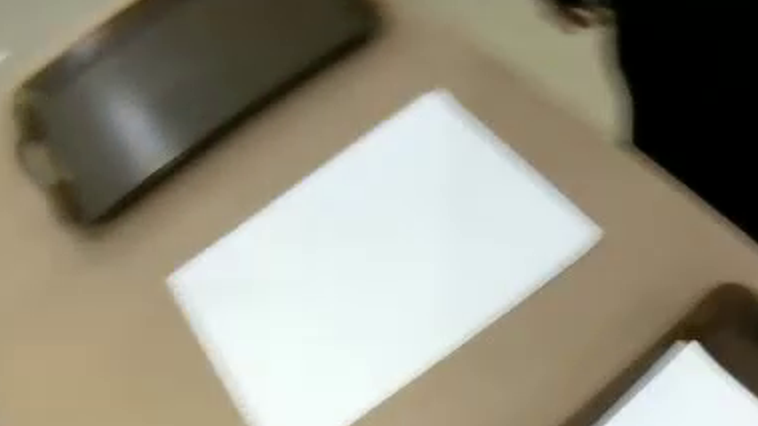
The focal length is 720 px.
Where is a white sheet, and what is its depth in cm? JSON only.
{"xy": [427, 229], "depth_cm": 58.2}
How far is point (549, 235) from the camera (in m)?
0.559
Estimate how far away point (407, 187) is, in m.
0.607
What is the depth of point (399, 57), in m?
0.691
